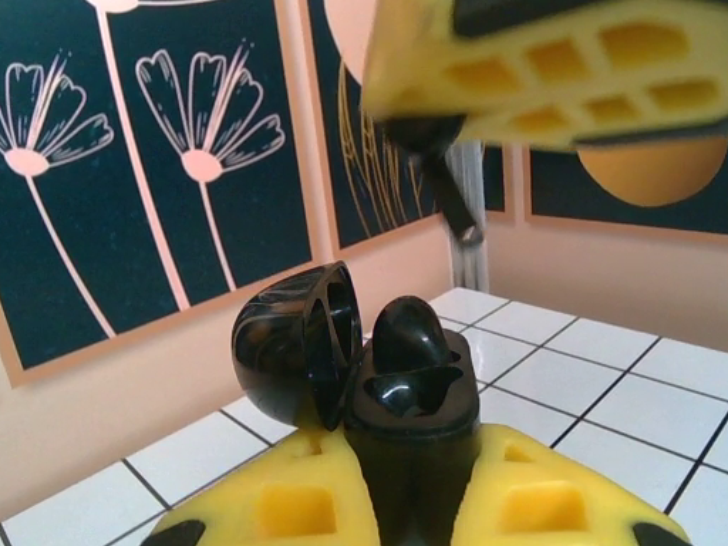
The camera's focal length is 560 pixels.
What's the length of the vector from the spot at (286, 523) to the spot at (70, 93)? Report lengths in cm.

It comes to 49.1 centimeters.

how far away is the spot at (403, 334) from the camera in this shot
Report lengths in cm.

Roughly 9.0 centimeters.

So how far away from us is the spot at (414, 77) in this picture? Report lengths in cm.

Somewhere near 8.6 centimeters.

